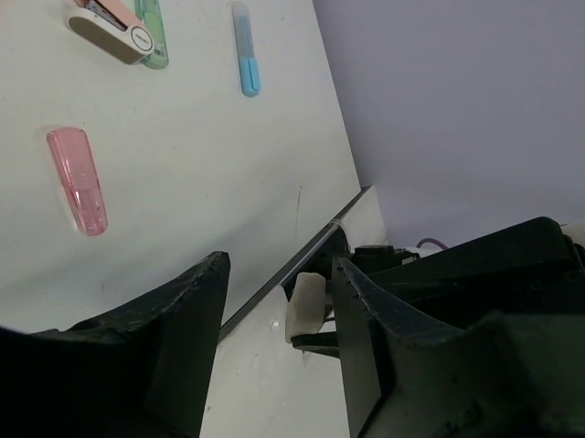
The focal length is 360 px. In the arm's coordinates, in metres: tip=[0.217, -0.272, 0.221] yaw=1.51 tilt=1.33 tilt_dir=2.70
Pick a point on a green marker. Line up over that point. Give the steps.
Green marker: at (151, 63)
Going straight down, the gripper lands at: (52, 280)
Gap right in the picture ≈ 0.046 m
Gap up in the picture ≈ 0.207 m
Picture right, in the arm's axes = (cos(yaw), sin(yaw)) = (cos(1.51), sin(1.51)) = (0.061, 0.998)
Picture up, in the arm's axes = (-sin(yaw), cos(yaw)) = (-0.998, 0.061)
Move = gap right × picture right + gap up × picture up = 0.046 × (0.061, 0.998) + 0.207 × (-0.998, 0.061) = (-0.204, 0.059) m
New position = tip + move = (0.217, -0.272) + (-0.204, 0.059) = (0.013, -0.213) m
Distance to move = √((-0.204)² + 0.059²) = 0.212 m
Lined up before the move (within 0.02 m)? 0.212 ≥ 0.02, so no
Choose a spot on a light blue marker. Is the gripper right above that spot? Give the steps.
Light blue marker: at (249, 64)
Going straight down, the gripper lands at: (52, 280)
Gap right in the picture ≈ 0.174 m
Gap up in the picture ≈ 0.283 m
Picture right, in the arm's axes = (cos(yaw), sin(yaw)) = (cos(1.51), sin(1.51)) = (0.061, 0.998)
Picture up, in the arm's axes = (-sin(yaw), cos(yaw)) = (-0.998, 0.061)
Move = gap right × picture right + gap up × picture up = 0.174 × (0.061, 0.998) + 0.283 × (-0.998, 0.061) = (-0.272, 0.191) m
New position = tip + move = (0.217, -0.272) + (-0.272, 0.191) = (-0.055, -0.081) m
Distance to move = √((-0.272)² + 0.191²) = 0.332 m
Lined up (within 0.02 m)? 0.332 ≥ 0.02, so no
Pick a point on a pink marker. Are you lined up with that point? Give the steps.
Pink marker: at (68, 141)
Going straight down, the gripper lands at: (52, 280)
Gap right in the picture ≈ -0.010 m (as if seen from straight overhead; perspective puts the point's pixel right of the landing spot)
Gap up in the picture ≈ 0.104 m
Picture right, in the arm's axes = (cos(yaw), sin(yaw)) = (cos(1.51), sin(1.51)) = (0.061, 0.998)
Picture up, in the arm's axes = (-sin(yaw), cos(yaw)) = (-0.998, 0.061)
Move = gap right × picture right + gap up × picture up = -0.010 × (0.061, 0.998) + 0.104 × (-0.998, 0.061) = (-0.104, -0.004) m
New position = tip + move = (0.217, -0.272) + (-0.104, -0.004) = (0.113, -0.276) m
Distance to move = √((-0.104)² + (-0.004)²) = 0.104 m
Lined up (within 0.02 m)? 0.104 ≥ 0.02, so no
